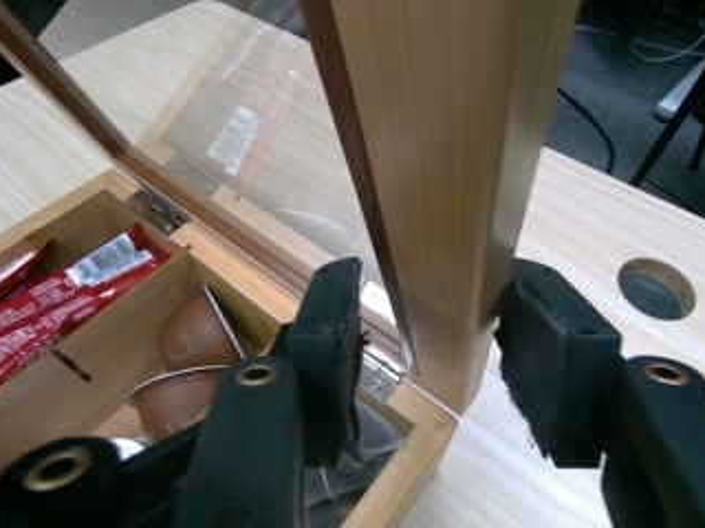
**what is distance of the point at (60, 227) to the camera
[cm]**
about 25.7 centimetres

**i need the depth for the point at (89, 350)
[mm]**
about 221 millimetres

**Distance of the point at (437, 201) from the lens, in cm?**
about 6.7 centimetres

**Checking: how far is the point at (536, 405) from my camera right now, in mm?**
about 81 millimetres

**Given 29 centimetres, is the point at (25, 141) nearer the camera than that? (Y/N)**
N

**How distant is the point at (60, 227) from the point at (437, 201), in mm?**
about 249 millimetres

